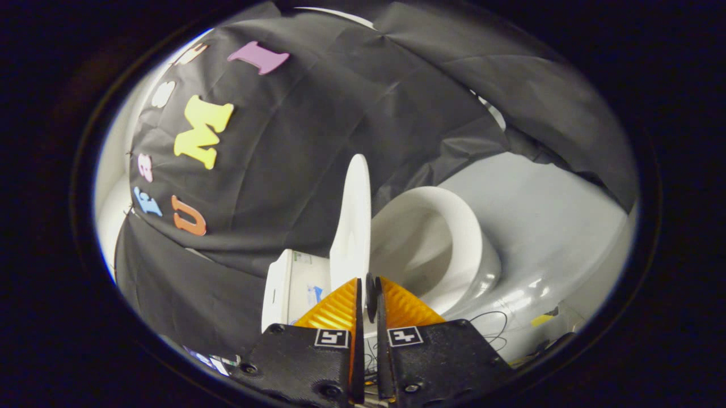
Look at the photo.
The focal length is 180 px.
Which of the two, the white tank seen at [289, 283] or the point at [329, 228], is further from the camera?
the point at [329, 228]
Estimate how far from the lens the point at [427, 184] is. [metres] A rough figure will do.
roughly 1.11 metres
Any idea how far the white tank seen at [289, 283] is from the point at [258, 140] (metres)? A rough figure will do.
roughly 0.73 metres
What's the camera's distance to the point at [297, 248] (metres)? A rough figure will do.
roughly 1.26 metres
